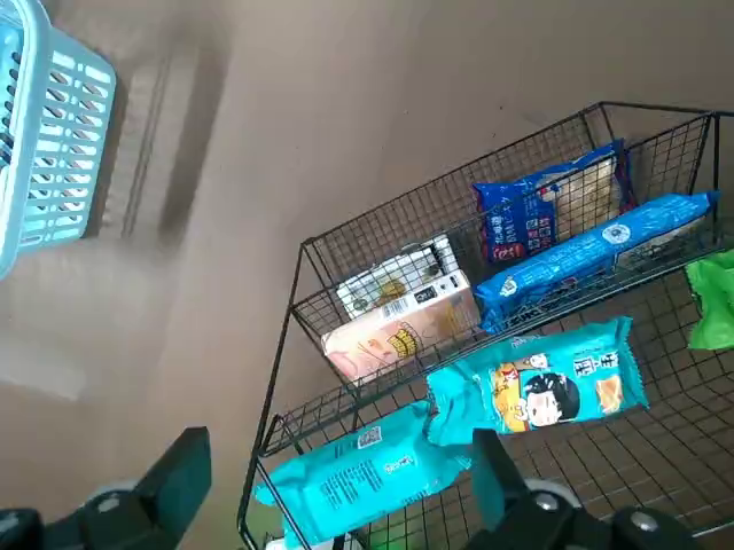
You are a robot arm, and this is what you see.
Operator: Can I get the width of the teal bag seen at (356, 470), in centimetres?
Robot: 4.9 centimetres
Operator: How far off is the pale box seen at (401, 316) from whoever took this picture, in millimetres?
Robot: 425 millimetres
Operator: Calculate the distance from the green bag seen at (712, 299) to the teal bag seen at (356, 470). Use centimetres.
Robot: 21.7 centimetres
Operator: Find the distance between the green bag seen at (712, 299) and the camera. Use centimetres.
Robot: 23.6 centimetres
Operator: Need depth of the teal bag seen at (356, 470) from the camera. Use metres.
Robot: 0.256 metres
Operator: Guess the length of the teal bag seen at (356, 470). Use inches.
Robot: 3.7 inches
